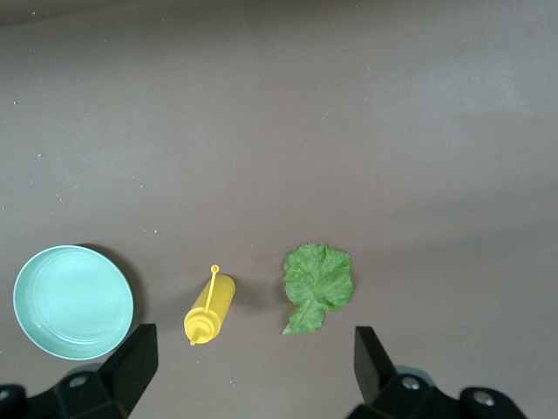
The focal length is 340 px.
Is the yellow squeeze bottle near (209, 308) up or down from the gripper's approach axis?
down
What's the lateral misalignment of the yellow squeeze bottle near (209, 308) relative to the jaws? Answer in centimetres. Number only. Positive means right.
-8.0
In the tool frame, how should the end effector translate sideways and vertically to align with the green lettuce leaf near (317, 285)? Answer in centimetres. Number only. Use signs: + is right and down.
[7.5, 10.6]
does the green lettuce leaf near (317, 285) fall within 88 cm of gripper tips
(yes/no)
Yes
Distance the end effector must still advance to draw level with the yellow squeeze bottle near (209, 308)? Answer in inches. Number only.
10.5
